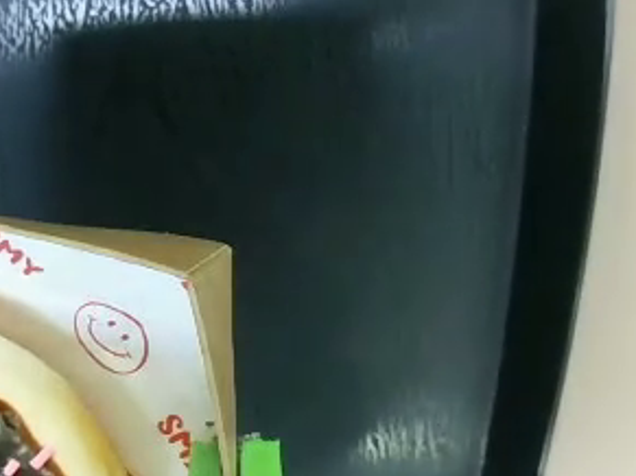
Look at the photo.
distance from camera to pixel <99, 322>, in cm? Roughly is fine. About 14cm
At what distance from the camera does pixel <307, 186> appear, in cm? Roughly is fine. About 28cm
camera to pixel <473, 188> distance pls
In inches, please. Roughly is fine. About 11in
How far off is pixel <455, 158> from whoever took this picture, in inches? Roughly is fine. About 11in
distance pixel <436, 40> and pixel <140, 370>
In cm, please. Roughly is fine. About 17cm
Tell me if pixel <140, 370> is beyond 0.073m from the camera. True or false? True
